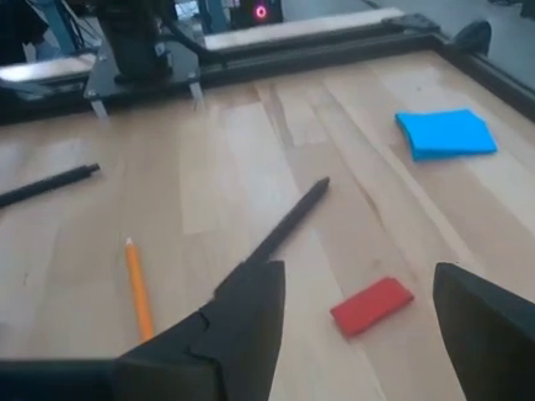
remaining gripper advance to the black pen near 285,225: 17.2 cm
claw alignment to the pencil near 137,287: left by 13.3 cm / down by 7.5 cm
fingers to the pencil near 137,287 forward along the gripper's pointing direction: 12.8 cm
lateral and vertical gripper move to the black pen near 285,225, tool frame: left by 4.1 cm / down by 5.1 cm
